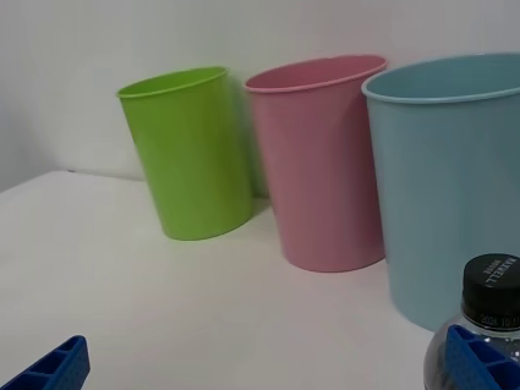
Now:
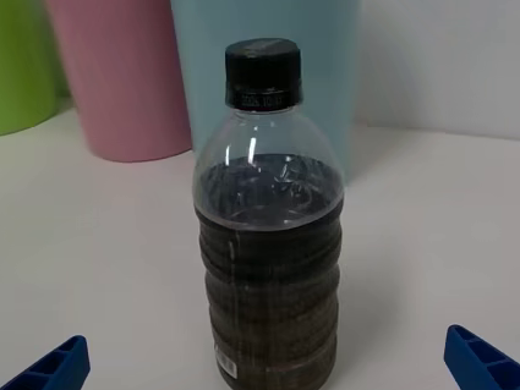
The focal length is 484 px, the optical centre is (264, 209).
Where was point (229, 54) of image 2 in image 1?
[467, 275]
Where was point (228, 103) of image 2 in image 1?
[463, 312]
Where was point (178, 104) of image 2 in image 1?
[369, 223]
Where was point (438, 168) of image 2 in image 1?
out of view
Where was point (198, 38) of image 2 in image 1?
[401, 186]
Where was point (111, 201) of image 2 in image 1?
[311, 316]
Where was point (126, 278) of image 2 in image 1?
out of view
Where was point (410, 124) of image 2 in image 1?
out of view
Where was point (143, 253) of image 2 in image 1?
[346, 378]
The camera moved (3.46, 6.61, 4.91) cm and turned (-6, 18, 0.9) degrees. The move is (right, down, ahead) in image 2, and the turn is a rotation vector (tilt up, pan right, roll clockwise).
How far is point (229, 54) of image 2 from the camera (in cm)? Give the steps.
Match in image 1: (467, 275)
Lens distortion: small
With the camera's turn undone = (467, 275) rotated by (6, -18, -0.9) degrees = (304, 219)
Parallax in y = 219 - 54 = 165 px
Pixels from centre = 219 - 209 = 10 px
Depth = (focal length * move down - pixels from centre * move ahead) / parallax = (484 * 6.61 - 10 * 4.91) / 165 = (3199.24 - 49.1) / 165 = 3150.14 / 165 = 19.1 cm
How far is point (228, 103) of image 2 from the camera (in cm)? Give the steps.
Match in image 1: (463, 312)
Lens distortion: small
With the camera's turn undone = (463, 312) rotated by (6, -18, -0.9) degrees = (300, 252)
Parallax in y = 252 - 103 = 149 px
Pixels from centre = 252 - 209 = 43 px
Depth = (focal length * move down - pixels from centre * move ahead) / parallax = (484 * 6.61 - 43 * 4.91) / 149 = (3199.24 - 211.13) / 149 = 2988.11 / 149 = 20.1 cm
